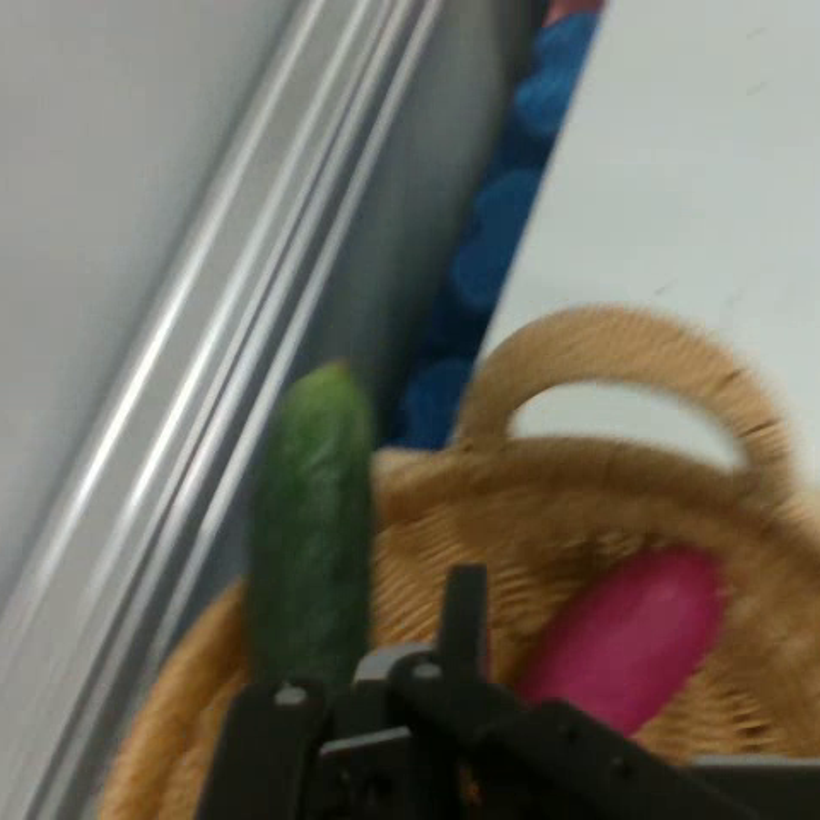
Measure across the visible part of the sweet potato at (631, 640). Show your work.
Physical size ≈ 4.3 cm
Edge pixels: (584, 593), (681, 690)
Size in the image = sqrt((681 - 584)^2 + (690 - 593)^2) = 137 px
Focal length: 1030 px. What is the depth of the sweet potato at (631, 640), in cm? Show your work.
Depth = focal length * physical size / size in the image = 1030 * 4.3 / 137 = 32.3 cm
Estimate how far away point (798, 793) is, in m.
0.11
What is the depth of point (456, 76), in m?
0.73
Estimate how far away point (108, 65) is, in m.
0.52
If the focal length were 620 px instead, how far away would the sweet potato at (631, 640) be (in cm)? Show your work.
Depth = focal length * physical size / size in the image = 620 * 4.3 / 137 = 19.5 cm
